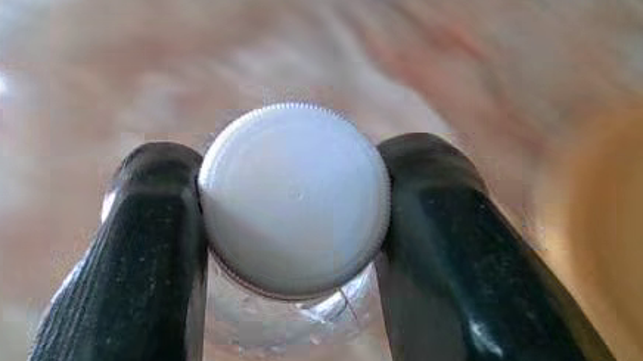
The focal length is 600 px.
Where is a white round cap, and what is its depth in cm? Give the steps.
Location: (292, 180)
Opposite edges: (294, 103), (294, 296)
Apparent size = 296 - 103 = 193 px
Real size ≈ 2.9 cm
Distance = focal length · real size / apparent size = 600 · 2.9 / 193 = 9.0 cm
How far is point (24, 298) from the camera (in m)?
0.286
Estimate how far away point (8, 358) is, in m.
0.272
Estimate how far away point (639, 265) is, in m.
0.199
